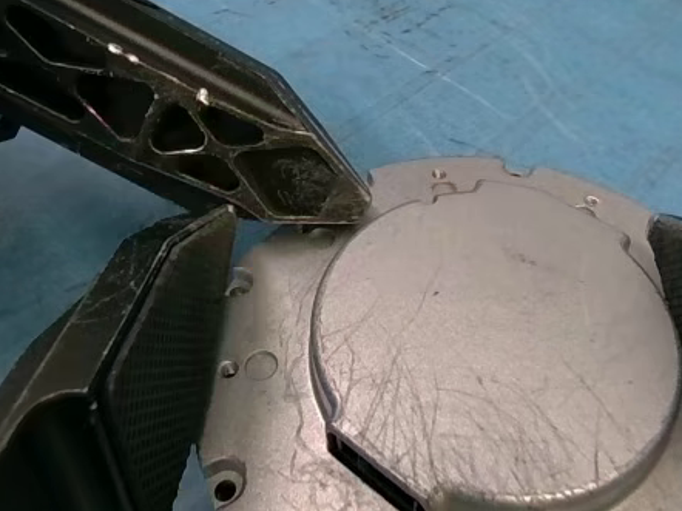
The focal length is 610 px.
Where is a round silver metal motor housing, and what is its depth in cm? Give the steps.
Location: (454, 365)
Endpoints: (221, 347), (680, 349)
Size in the image = √((680 - 221)² + (349 - 347)²) = 459 px
Real size ≈ 6.5 cm
Depth = focal length · real size / size in the image = 610 · 6.5 / 459 = 8.6 cm
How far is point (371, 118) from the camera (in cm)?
19.8
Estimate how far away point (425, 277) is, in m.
0.09
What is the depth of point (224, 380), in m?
0.09
